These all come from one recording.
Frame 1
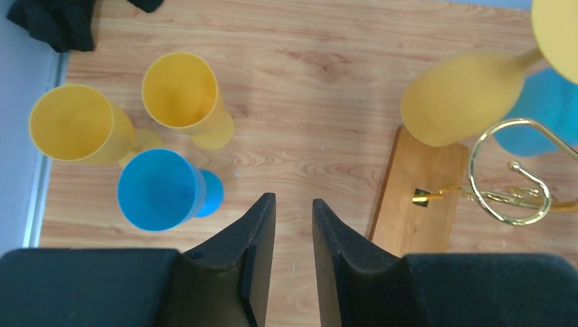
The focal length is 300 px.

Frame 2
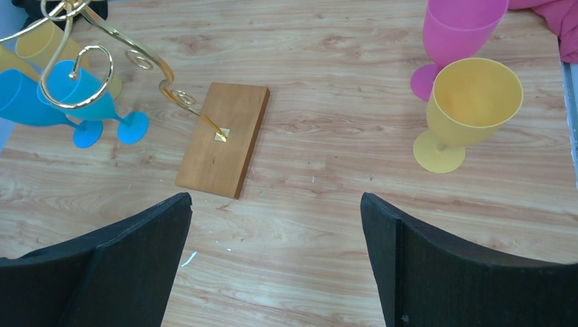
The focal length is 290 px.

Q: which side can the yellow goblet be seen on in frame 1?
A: left
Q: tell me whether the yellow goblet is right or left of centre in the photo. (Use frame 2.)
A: right
